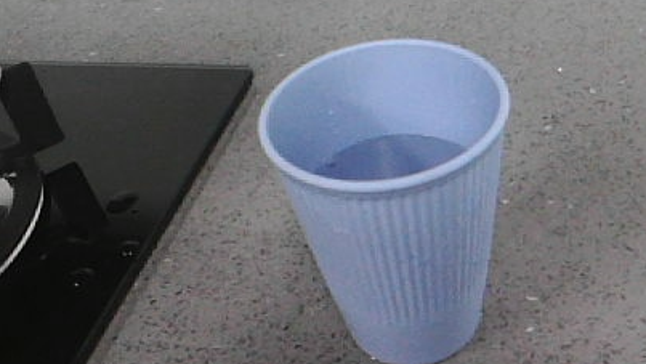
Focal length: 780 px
How wide is the light blue ribbed cup at 392,192 from the gripper's point of view? Answer in a sentence.
I'd put it at 71 mm.

What is the real-world size of the light blue ribbed cup at 392,192 at its longest? Answer in a sentence.
I'd put the light blue ribbed cup at 392,192 at 116 mm.

what depth is the light blue ribbed cup at 392,192 at
Tell me briefly.
227 mm or so.

